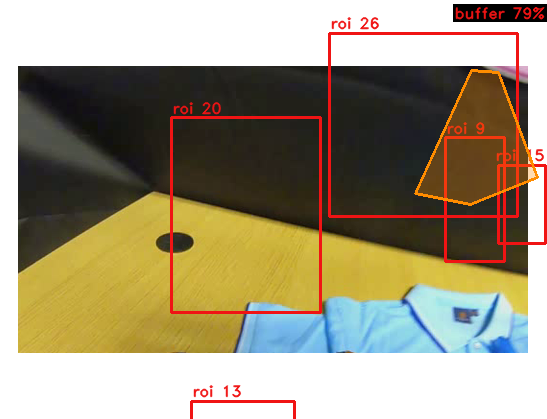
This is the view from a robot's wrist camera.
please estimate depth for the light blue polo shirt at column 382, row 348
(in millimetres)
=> 275
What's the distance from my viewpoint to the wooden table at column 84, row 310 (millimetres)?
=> 256
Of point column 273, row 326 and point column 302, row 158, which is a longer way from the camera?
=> point column 302, row 158
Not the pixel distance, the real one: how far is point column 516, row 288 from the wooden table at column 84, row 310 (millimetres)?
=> 600
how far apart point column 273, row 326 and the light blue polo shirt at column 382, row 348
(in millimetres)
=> 119
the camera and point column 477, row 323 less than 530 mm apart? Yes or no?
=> Yes.
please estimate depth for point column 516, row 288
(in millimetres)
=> 368
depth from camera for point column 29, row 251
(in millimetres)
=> 418
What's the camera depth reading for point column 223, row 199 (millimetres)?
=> 485
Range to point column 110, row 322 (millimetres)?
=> 250
